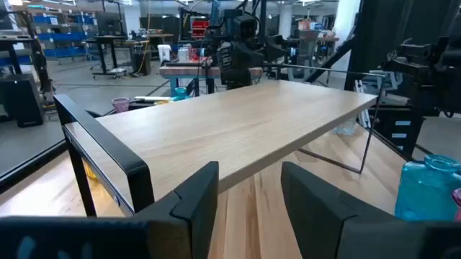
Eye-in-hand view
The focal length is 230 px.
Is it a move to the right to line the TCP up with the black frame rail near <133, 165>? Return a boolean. false
